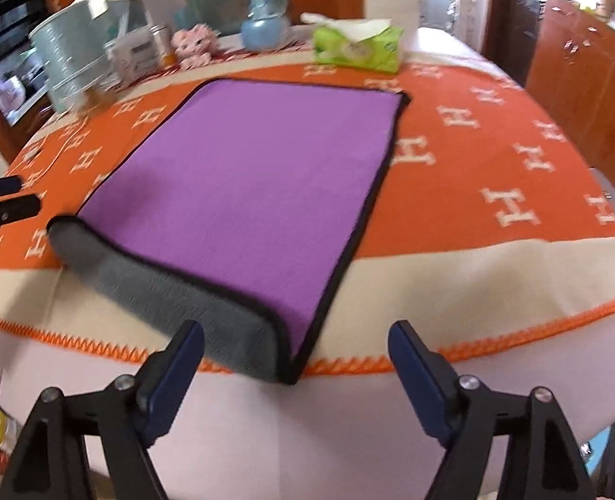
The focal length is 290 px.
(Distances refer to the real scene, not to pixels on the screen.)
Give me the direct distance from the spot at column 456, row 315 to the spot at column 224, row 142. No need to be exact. Straight line: 0.27 m.
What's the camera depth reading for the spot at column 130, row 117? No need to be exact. Looks like 0.37 m.
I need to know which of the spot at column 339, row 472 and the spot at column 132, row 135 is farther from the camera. I think the spot at column 132, row 135.
